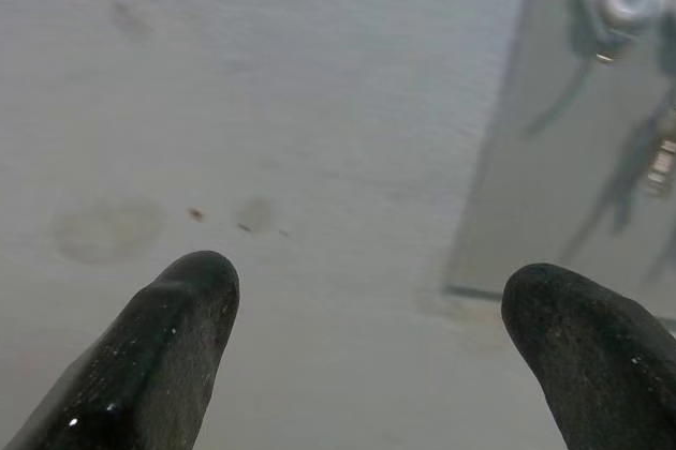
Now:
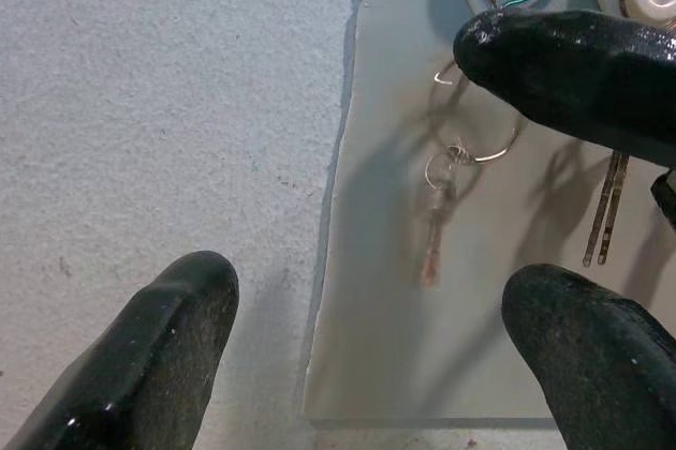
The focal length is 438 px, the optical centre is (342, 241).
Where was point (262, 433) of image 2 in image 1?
[419, 292]
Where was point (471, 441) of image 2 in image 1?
hidden
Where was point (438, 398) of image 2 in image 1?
hidden
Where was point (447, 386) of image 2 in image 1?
hidden
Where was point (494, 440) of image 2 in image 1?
hidden
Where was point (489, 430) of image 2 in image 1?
hidden
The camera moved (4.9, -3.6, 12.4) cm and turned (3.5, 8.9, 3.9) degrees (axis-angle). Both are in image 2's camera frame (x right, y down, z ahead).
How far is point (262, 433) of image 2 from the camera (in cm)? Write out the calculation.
Match in image 1: (419, 292)
Lens distortion: small
Without the rotation = (419, 292) rotated by (-3.5, -8.9, -3.9) degrees = (355, 315)
Shift in y = 315 − 433 = -118 px
Pixels from centre = 315 − 241 = 74 px
Depth = (focal length × move down − pixels from centre × move ahead) ÷ shift = (438 × (-3.6) − 74 × 12.4) ÷ (-118) = (-1576.8 − 917.6) ÷ (-118) = -2494.4 ÷ (-118) = 21.1 cm
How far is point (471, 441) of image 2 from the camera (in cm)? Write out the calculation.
Match in image 1: hidden, so can't triangulate
Depth ≈ 23.1 cm
